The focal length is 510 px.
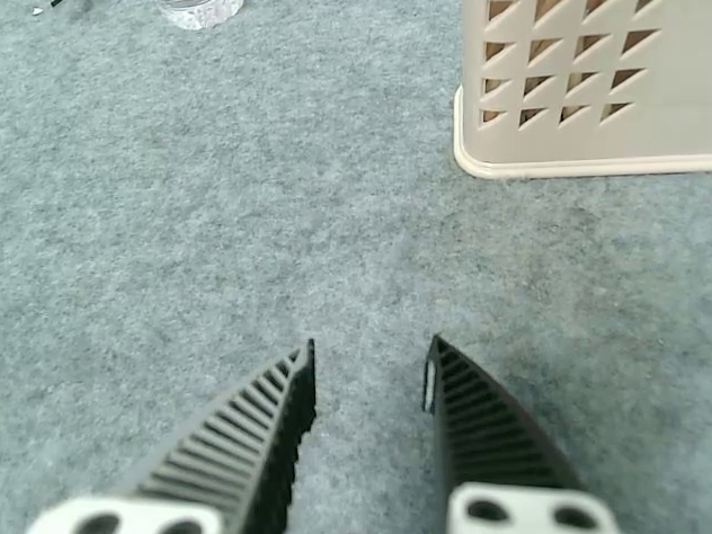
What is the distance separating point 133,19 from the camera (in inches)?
12.79

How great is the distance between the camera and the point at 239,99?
0.853ft

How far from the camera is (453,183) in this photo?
0.218 metres

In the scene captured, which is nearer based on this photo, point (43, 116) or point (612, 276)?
point (612, 276)

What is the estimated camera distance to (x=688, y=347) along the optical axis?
0.589 ft

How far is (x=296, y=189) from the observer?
8.87 inches

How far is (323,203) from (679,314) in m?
0.141

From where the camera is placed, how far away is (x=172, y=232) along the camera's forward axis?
0.710 ft

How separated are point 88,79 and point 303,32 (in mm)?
128

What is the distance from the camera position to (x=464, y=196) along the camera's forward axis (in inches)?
8.43

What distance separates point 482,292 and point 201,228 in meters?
0.118

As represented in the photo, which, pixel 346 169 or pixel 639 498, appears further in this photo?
pixel 346 169

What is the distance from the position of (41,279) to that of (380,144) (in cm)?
15.6

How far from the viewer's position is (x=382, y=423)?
177mm

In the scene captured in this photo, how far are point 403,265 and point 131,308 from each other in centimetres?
10.9

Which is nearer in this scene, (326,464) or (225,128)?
(326,464)

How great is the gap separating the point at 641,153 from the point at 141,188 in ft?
0.705

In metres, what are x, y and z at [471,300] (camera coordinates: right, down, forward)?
(0.043, 0.012, 0.193)

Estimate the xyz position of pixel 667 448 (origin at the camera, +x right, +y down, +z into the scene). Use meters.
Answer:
(0.100, 0.058, 0.168)

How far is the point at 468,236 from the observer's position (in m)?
0.205

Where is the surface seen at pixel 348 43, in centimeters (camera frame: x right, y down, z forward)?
(-0.4, -12.0, 27.4)
